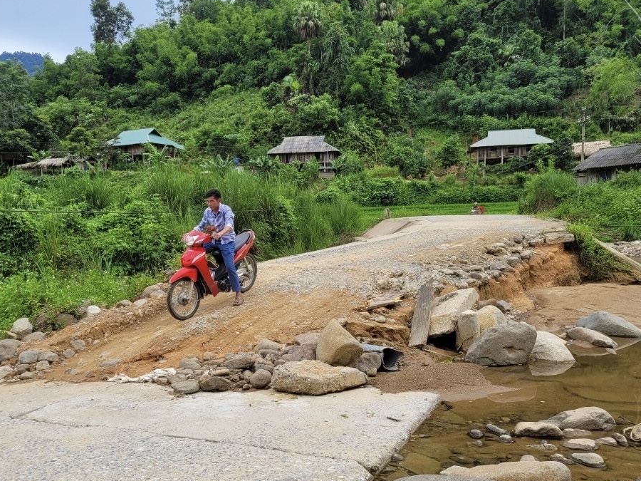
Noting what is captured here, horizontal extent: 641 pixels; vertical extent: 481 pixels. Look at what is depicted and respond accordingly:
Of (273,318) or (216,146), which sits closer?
(273,318)

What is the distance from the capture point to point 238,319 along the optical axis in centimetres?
658

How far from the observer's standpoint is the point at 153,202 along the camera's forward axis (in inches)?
474

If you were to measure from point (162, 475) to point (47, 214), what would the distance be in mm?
9539

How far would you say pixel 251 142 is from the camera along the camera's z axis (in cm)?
5218

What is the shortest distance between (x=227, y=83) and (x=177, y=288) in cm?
6717

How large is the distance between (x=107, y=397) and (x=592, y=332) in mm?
5953

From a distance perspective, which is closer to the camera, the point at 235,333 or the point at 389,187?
the point at 235,333

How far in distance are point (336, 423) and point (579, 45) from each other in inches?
2970

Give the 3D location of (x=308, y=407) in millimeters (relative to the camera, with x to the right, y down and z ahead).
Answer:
(-105, 1324, 4132)

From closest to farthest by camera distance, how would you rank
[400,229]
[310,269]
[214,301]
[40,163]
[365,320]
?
1. [365,320]
2. [214,301]
3. [310,269]
4. [400,229]
5. [40,163]

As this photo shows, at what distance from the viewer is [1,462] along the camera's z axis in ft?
9.79

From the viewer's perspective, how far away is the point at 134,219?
37.2 ft

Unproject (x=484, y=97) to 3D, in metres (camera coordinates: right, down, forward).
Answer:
(18.49, -16.18, 61.74)

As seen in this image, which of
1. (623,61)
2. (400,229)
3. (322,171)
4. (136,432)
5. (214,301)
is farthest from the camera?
(322,171)

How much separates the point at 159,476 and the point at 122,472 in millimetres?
225

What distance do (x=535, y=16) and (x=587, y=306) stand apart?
259 feet

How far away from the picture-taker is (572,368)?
5899mm

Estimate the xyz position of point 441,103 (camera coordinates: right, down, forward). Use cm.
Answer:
(1429, -1636, 6454)

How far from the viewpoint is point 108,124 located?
5888cm

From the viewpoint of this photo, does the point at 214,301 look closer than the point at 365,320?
No

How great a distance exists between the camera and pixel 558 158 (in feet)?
151

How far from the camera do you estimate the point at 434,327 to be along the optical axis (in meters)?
6.59
